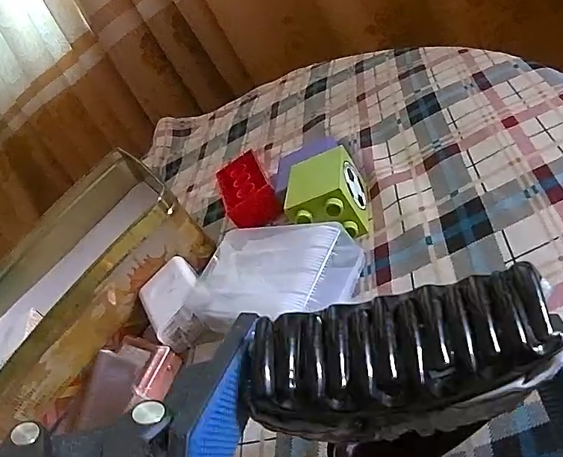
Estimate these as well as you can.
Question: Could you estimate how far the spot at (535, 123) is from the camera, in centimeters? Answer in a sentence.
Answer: I'd say 19.3 centimetres.

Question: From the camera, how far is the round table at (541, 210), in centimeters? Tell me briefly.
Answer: Maybe 15.9 centimetres.

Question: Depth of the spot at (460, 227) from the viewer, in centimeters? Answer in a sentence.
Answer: It's 18.3 centimetres away.

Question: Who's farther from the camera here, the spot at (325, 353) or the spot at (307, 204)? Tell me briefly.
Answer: Looks like the spot at (307, 204).

